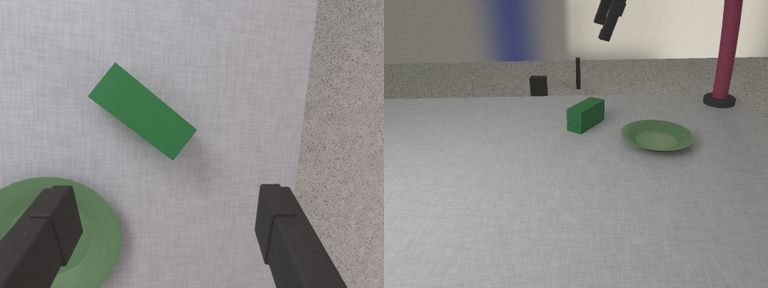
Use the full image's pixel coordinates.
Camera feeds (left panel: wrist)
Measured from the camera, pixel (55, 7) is 30 cm away.
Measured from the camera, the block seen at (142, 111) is 28 cm away.
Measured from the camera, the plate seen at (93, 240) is 34 cm away.
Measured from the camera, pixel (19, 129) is 31 cm away.
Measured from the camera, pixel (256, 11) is 36 cm away.
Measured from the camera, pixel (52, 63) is 31 cm away.
